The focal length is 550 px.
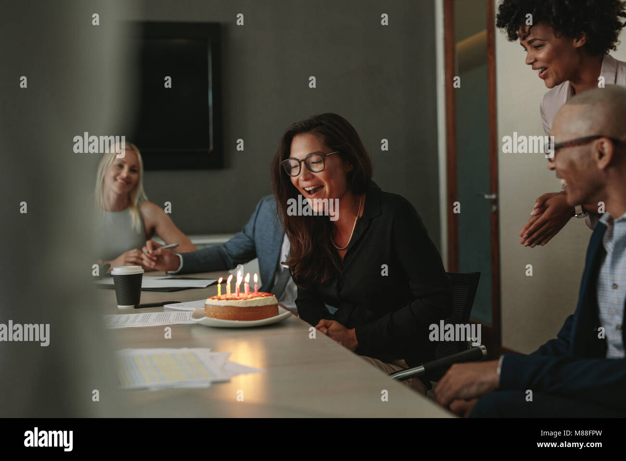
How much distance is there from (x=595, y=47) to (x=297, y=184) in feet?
3.79

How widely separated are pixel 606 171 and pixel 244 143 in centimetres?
304

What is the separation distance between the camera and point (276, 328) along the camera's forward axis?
4.63 ft

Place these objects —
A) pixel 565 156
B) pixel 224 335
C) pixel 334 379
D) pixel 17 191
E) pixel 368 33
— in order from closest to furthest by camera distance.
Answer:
pixel 17 191
pixel 334 379
pixel 565 156
pixel 224 335
pixel 368 33

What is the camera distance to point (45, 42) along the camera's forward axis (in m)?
0.23

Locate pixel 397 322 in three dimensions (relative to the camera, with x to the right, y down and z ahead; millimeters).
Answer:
(254, 274, 1635)

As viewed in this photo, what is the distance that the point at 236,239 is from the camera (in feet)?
8.79

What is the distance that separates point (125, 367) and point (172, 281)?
2011mm

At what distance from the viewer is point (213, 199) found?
3.85 meters

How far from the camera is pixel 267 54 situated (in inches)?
153

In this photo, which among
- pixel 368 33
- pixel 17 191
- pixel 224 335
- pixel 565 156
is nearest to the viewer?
pixel 17 191

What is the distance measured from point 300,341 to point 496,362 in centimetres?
42

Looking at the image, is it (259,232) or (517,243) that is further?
(517,243)

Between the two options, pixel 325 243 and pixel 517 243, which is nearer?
pixel 325 243

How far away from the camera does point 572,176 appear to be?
1.12 meters

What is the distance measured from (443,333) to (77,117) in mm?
1635

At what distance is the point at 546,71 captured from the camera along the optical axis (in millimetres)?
1960

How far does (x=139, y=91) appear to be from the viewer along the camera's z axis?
258 mm

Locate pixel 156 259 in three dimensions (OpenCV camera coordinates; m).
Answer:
(-0.68, 0.13, 2.38)

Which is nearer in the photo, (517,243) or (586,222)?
(586,222)

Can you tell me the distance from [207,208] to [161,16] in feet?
4.35

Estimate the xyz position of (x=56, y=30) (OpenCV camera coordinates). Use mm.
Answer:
(-108, -84, 230)

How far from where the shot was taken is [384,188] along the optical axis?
4164 millimetres
